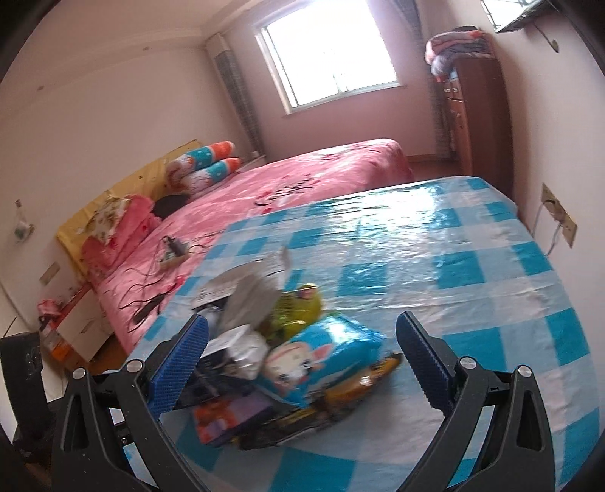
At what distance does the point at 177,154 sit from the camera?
85.43 inches

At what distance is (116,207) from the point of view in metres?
1.285

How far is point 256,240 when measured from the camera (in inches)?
18.38

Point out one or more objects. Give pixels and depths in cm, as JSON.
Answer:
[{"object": "blue snack bag", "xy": [325, 356], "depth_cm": 16.3}, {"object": "brown-and-yellow wrapper", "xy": [363, 382], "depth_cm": 15.1}, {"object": "yellow-green wrapper", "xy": [299, 310], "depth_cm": 23.0}]

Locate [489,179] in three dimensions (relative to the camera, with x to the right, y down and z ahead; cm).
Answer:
(114.6, -44.4, 105.6)

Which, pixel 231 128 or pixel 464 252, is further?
pixel 231 128

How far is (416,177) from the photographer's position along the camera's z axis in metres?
1.855

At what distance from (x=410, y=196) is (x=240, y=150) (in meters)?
2.985

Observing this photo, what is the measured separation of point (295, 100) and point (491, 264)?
9.862 ft

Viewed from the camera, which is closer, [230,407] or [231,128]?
[230,407]

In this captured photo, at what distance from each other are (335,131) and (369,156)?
1608 millimetres

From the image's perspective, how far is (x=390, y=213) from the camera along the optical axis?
368 mm

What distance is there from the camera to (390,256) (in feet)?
0.933

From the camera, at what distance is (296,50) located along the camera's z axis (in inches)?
79.51

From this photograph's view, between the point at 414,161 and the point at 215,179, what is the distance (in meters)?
2.056

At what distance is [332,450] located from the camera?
0.124 metres

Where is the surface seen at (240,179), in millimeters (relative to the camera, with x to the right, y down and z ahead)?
(-547, -613, 1881)

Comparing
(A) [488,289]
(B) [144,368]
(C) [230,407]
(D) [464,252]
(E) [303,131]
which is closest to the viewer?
(B) [144,368]
